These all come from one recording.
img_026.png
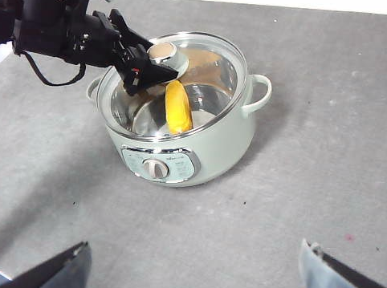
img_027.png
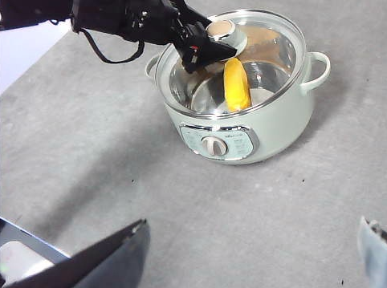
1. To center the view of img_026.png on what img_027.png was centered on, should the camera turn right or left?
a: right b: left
b
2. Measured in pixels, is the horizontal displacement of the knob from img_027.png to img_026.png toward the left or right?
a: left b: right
a
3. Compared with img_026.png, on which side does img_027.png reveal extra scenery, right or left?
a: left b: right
a
